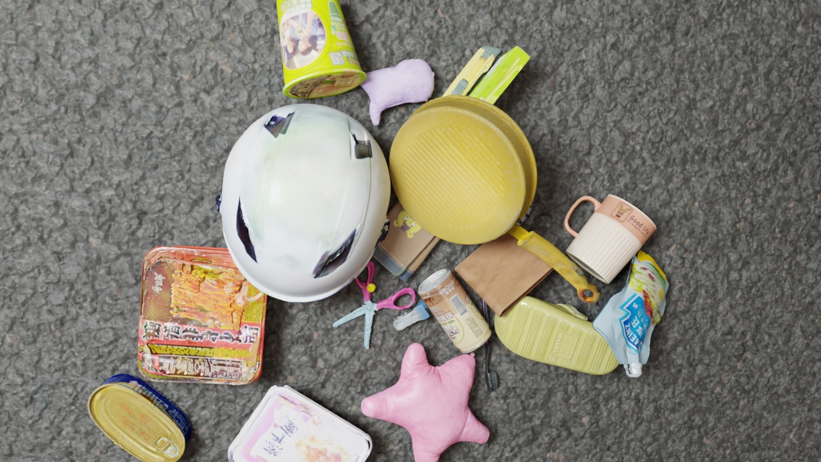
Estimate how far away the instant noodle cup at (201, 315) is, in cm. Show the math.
Edge pixels: (199, 246), (199, 383)
Real span ≈ 18.7 cm
Span in pixels = 383 - 246 = 137 px
Focal length ≈ 590 px
Distance from the camera = focal length × real span / span in pixels = 590 × 18.7 / 137 = 80.5 cm
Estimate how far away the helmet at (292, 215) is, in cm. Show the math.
Edge pixels: (302, 104), (302, 301)
Real span ≈ 24.9 cm
Span in pixels = 301 - 104 = 197 px
Distance from the camera = focal length × real span / span in pixels = 590 × 24.9 / 197 = 74.6 cm
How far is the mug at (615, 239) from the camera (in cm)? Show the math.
Edge pixels: (629, 203), (578, 265)
Real span ≈ 11.9 cm
Span in pixels = √((629 - 578)² + (265 - 203)²) = 80 px
Distance from the camera = focal length × real span / span in pixels = 590 × 11.9 / 80 = 87.8 cm
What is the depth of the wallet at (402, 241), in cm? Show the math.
Edge pixels: (387, 213), (431, 250)
Real span ≈ 8.4 cm
Span in pixels = √((431 - 387)² + (250 - 213)²) = 57 px
Distance from the camera = focal length × real span / span in pixels = 590 × 8.4 / 57 = 86.9 cm
